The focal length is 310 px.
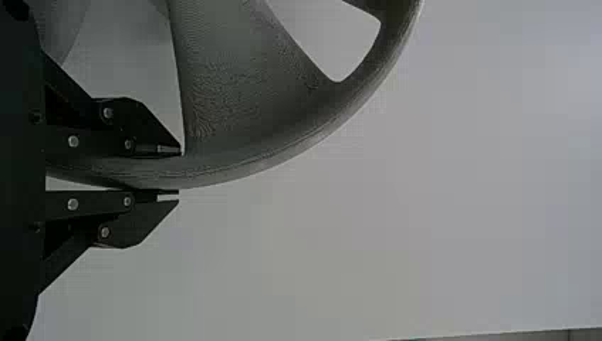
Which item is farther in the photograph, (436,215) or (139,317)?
(436,215)

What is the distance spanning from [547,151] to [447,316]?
0.682ft

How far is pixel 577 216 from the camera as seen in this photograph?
0.34 meters

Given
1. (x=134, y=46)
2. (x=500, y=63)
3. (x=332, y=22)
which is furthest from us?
(x=500, y=63)

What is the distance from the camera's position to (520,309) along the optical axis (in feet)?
1.08

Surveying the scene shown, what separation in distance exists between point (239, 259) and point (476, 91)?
11.22 inches

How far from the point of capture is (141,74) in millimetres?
250

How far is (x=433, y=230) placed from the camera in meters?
0.30

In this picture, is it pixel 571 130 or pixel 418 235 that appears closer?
pixel 418 235

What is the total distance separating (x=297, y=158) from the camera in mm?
276

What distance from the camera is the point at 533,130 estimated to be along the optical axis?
1.069ft

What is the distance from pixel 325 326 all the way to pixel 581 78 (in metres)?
0.38

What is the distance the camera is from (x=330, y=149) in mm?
282

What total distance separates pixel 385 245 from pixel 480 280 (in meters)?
0.12

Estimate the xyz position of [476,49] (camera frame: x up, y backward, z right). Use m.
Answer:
(0.127, -0.310, 0.177)

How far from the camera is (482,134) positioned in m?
0.31

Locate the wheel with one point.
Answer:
(234, 93)

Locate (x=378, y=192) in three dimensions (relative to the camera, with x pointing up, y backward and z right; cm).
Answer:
(-1.8, -29.2, 7.2)
